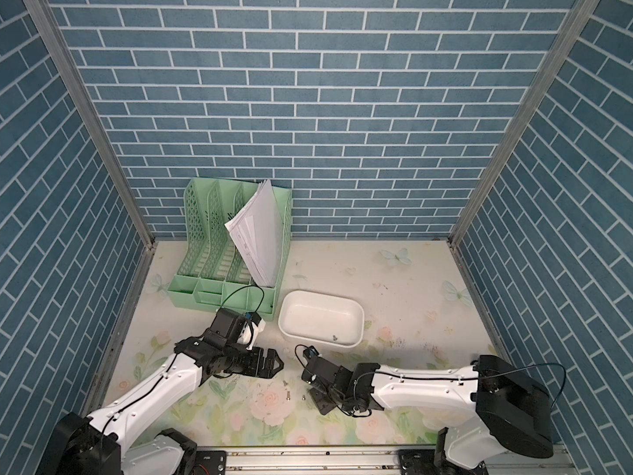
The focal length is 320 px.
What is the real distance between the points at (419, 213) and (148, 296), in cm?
99.9
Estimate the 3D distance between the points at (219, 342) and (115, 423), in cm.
23.9
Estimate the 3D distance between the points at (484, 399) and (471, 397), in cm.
1.8
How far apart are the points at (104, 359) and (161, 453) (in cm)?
51.3
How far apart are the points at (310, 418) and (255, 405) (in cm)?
14.6
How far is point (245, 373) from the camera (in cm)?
73.0
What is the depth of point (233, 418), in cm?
82.7
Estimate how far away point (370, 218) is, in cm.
120.5
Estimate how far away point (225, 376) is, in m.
0.709
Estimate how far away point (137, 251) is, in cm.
119.6
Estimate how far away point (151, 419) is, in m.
0.485
